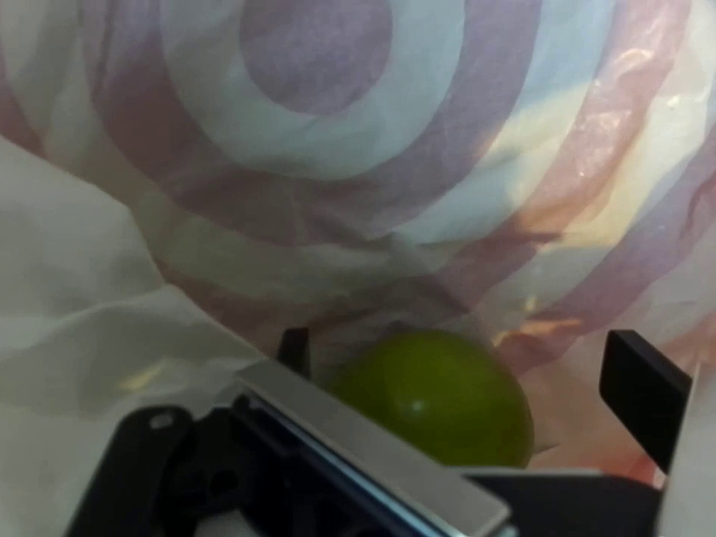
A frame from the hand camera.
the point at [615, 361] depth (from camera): 155 mm
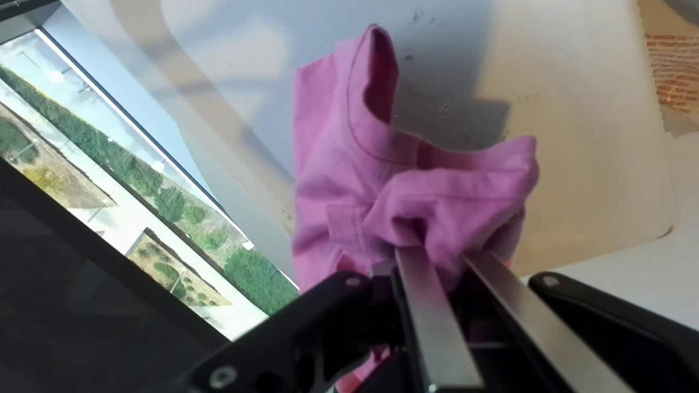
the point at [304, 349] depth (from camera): 91 mm
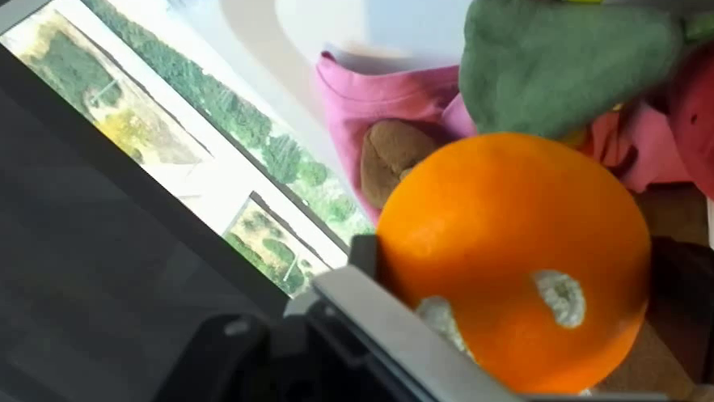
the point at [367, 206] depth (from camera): 302 mm
